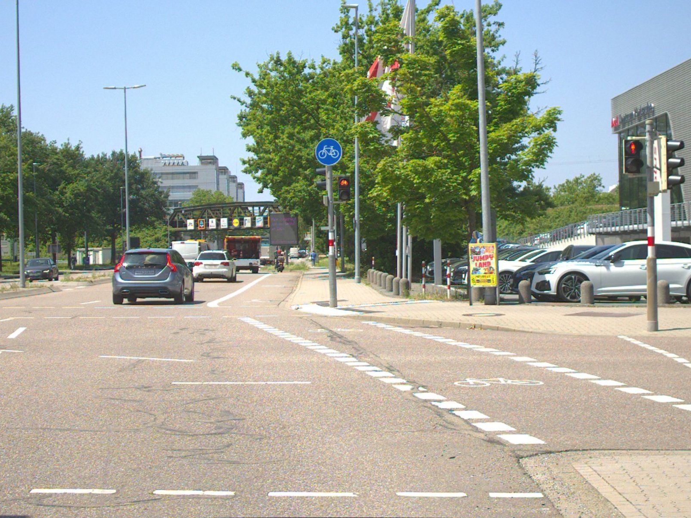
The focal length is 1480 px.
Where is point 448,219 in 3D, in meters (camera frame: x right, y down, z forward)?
(2.32, -0.89, 33.16)

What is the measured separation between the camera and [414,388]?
47.2 feet

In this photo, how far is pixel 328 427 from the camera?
11.7 m

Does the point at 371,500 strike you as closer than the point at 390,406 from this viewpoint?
Yes

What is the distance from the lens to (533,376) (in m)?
15.6

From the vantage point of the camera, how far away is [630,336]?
22605 mm

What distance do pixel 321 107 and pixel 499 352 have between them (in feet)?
156

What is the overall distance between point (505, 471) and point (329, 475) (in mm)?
1120

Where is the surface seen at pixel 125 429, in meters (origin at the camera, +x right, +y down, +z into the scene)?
(-1.71, 1.32, 11.52)

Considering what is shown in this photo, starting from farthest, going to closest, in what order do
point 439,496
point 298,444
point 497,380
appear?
point 497,380
point 298,444
point 439,496

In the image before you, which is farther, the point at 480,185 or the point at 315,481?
the point at 480,185

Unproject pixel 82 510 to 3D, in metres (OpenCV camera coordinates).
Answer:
(-1.44, 1.37, 8.08)

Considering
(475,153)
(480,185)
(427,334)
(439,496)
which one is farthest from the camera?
(475,153)

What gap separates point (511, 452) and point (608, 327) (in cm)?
1428

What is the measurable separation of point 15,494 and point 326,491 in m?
1.81

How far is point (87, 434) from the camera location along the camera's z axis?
36.6 ft

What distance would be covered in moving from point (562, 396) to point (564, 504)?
5390 millimetres

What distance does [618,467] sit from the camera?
9.57 metres

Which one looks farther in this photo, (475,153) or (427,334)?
(475,153)

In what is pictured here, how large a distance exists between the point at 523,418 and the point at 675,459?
228 cm

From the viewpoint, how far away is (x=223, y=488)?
891 centimetres

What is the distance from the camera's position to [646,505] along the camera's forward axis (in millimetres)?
8302

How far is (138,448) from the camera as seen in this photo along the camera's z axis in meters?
10.6
